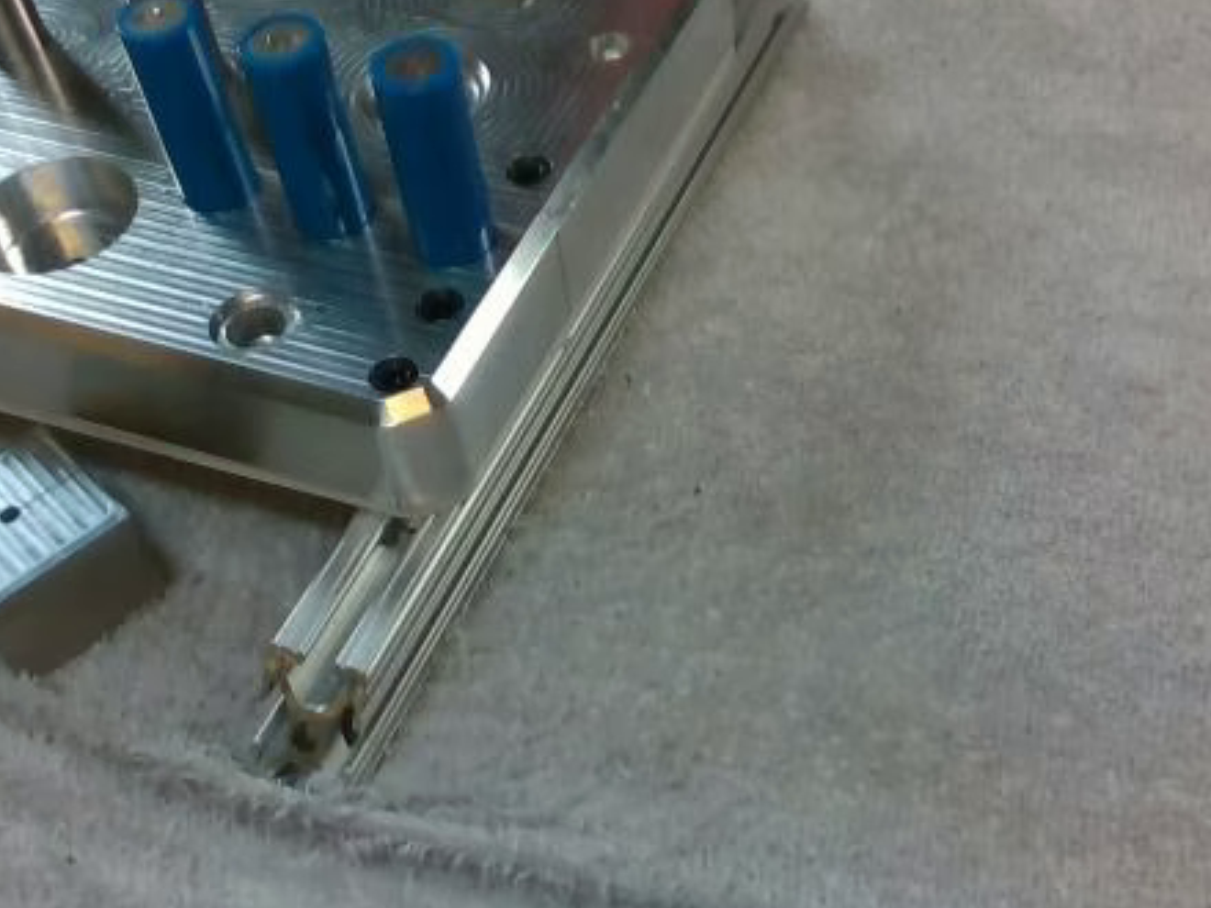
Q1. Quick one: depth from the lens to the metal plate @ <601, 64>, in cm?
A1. Roughly 40.7 centimetres.

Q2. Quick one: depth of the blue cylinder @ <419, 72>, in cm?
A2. Roughly 33.6 centimetres.

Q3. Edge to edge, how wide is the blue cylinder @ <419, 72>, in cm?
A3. I'd put it at 1.7 centimetres.

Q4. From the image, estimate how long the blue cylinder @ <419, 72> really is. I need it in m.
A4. I'd guess 0.049 metres.

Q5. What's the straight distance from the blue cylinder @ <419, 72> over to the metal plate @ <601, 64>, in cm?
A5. I'd say 8.4 centimetres.

